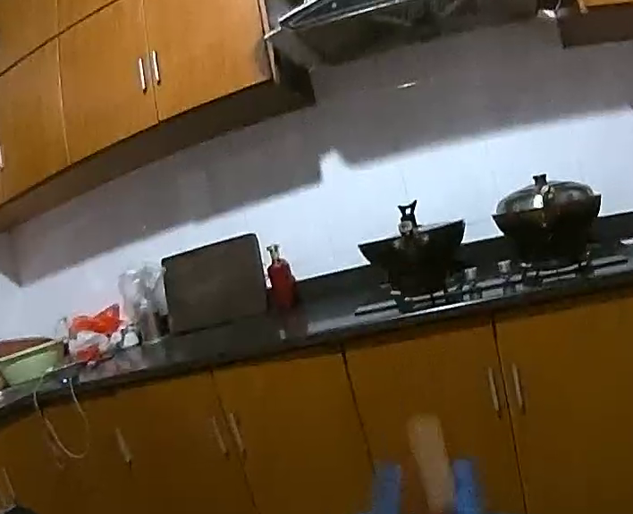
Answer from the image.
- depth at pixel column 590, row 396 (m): 1.18
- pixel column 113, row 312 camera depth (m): 2.21
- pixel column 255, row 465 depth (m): 1.46
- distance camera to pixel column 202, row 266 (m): 2.05
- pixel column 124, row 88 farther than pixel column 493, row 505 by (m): 0.47
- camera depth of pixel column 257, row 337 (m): 1.57
